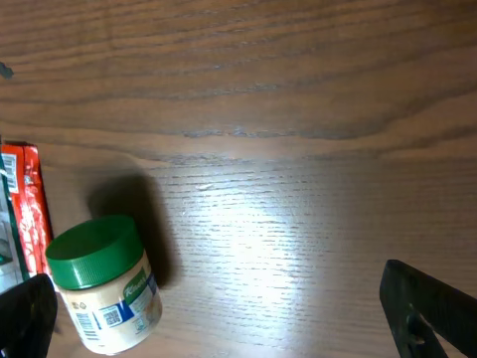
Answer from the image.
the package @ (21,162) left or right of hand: Left.
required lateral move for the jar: Left.
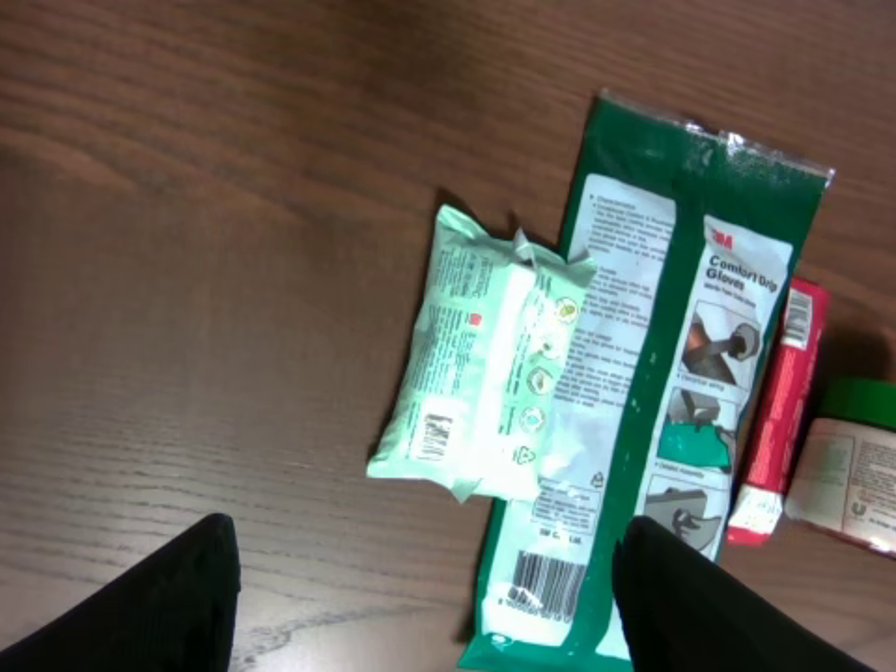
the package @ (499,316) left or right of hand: Right.
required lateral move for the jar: Right.
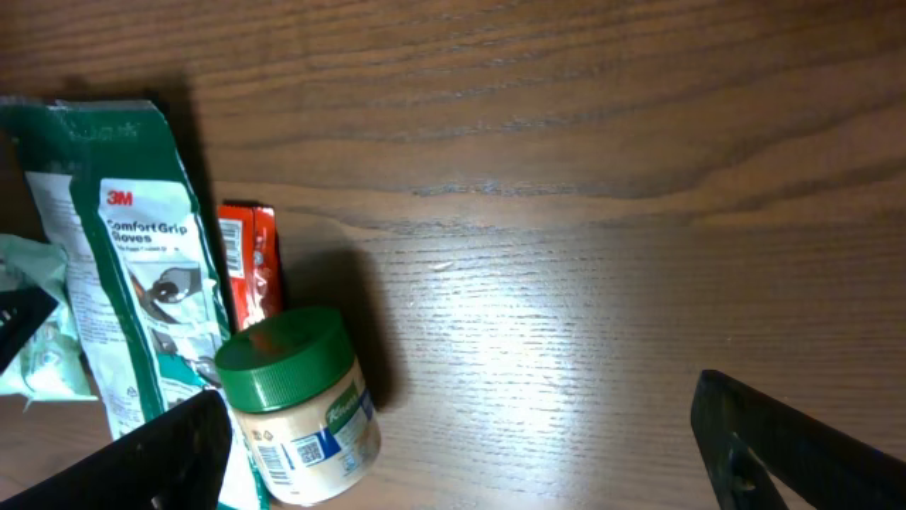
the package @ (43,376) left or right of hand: Left.
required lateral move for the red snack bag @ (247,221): Left.
